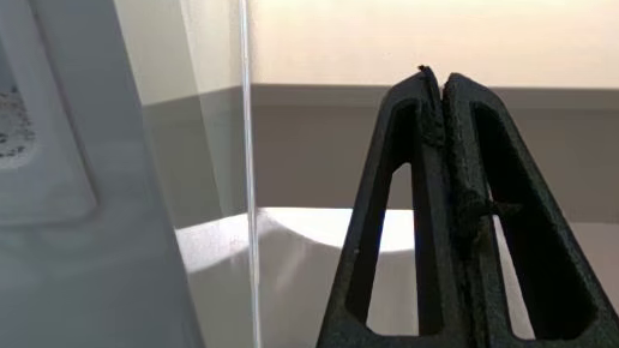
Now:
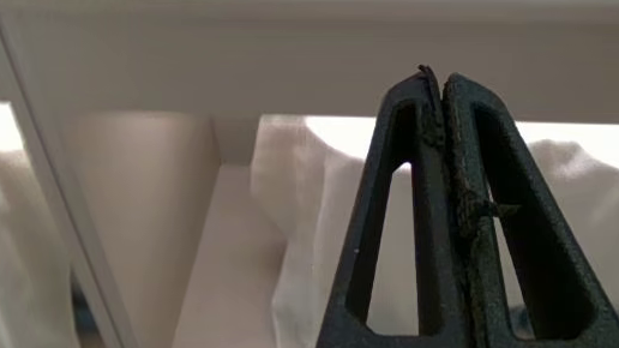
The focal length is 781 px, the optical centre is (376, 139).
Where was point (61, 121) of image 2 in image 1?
out of view
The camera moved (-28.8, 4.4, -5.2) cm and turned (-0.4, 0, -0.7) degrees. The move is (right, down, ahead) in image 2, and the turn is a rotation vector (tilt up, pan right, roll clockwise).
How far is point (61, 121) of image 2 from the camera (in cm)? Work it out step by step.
Same point in image 1: out of view, so can't triangulate
Estimated depth ~ 55.8 cm
